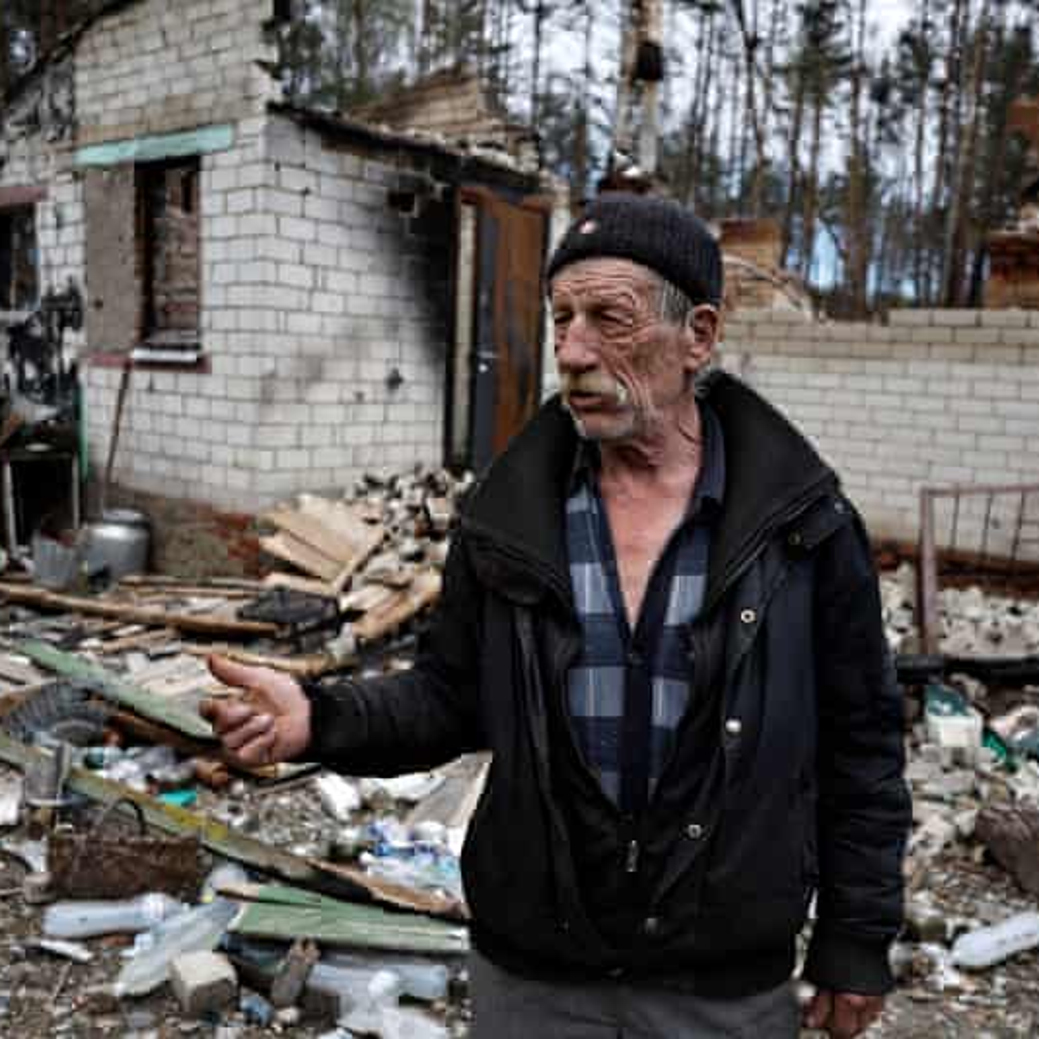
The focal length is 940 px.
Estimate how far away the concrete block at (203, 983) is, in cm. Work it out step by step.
Endpoints: (169, 982), (238, 982)
True size ≈ 22.3 cm
Size in pixels = 238 − 169 = 69 px
Depth = focal length × true size ÷ size in pixels = 940 × 22.3 ÷ 69 = 303.8 cm
